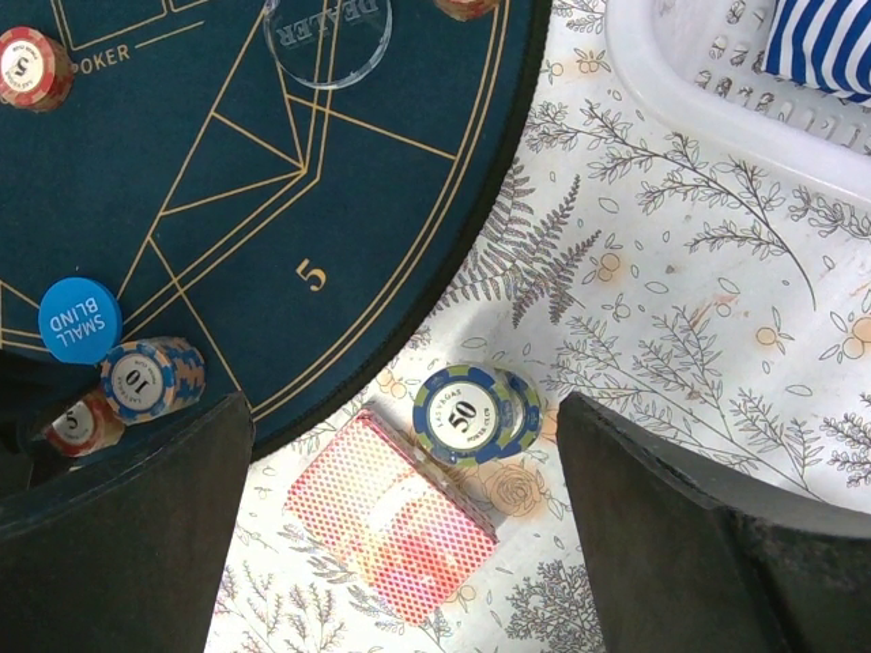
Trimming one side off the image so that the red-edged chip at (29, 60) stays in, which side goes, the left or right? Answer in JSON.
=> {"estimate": "right"}
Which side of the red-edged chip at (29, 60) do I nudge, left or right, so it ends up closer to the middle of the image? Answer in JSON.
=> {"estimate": "left"}
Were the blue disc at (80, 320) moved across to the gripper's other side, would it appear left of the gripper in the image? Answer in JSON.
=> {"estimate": "no"}
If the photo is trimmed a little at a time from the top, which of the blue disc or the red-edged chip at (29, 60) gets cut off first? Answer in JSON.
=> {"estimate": "the red-edged chip"}
